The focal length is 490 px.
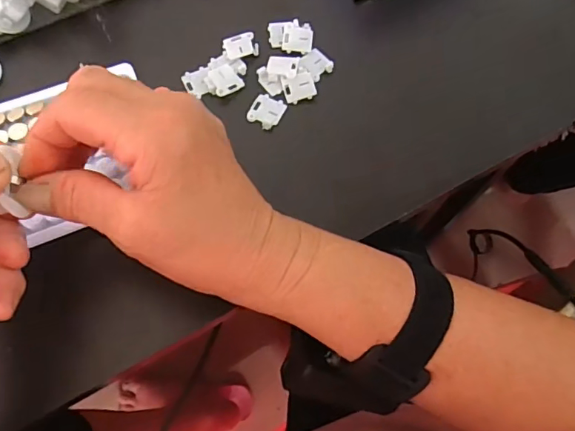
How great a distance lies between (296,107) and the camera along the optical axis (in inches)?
12.58

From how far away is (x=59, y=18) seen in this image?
339 mm

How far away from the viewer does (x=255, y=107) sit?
1.041 feet

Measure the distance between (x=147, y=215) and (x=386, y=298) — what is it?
11.5 centimetres

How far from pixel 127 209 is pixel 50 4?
0.212 m

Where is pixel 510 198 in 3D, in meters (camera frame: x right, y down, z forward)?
(0.472, -0.037, 1.044)

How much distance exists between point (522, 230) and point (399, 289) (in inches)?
36.22

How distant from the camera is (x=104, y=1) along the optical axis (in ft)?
1.131

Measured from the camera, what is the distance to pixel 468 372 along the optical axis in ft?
0.790

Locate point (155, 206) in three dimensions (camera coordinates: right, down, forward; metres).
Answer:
(-0.052, -0.004, 0.197)

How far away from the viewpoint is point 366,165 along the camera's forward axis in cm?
30.3

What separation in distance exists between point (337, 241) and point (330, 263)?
0.057ft

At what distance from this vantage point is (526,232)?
3.426 ft

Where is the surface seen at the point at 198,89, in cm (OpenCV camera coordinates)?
(-5.8, -8.2, 32.2)

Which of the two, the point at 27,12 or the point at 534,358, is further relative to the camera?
the point at 27,12

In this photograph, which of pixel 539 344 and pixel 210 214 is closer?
pixel 210 214

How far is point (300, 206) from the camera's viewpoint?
0.970ft

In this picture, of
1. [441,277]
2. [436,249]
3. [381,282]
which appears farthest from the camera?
[436,249]

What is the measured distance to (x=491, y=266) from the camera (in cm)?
103.9

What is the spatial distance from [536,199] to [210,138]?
0.979m

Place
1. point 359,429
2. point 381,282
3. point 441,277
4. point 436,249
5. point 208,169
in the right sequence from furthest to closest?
point 436,249, point 359,429, point 441,277, point 381,282, point 208,169

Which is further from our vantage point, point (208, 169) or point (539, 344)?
point (539, 344)

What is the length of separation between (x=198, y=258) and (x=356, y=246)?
84 mm
